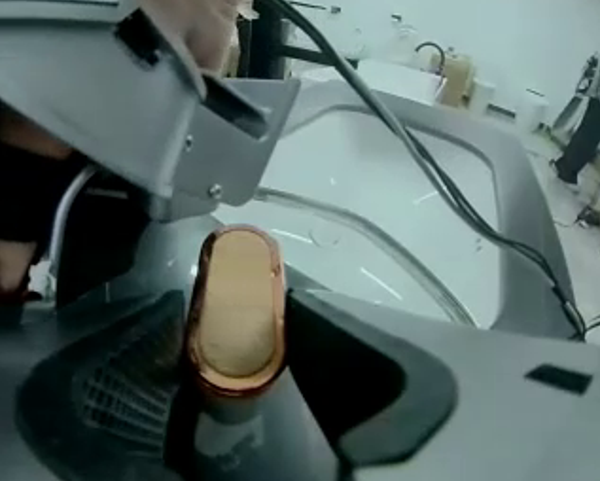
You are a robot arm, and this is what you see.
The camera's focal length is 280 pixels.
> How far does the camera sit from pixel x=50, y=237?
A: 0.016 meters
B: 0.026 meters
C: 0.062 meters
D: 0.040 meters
C: 0.062 meters
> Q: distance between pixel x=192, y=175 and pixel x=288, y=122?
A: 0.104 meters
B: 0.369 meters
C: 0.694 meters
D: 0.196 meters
B: 0.369 meters
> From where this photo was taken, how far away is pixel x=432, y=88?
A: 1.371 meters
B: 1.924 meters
A: 1.371 meters
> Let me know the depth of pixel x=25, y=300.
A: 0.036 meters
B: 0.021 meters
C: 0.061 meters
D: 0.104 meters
C: 0.061 meters
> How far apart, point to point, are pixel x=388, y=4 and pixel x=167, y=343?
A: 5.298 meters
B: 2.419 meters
A: 5.298 meters
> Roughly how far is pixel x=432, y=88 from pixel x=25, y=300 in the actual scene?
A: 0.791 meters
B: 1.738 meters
B: 1.738 meters
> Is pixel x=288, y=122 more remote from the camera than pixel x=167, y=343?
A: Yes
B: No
A: Yes
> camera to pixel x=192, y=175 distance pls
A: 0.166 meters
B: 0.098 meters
B: 0.098 meters
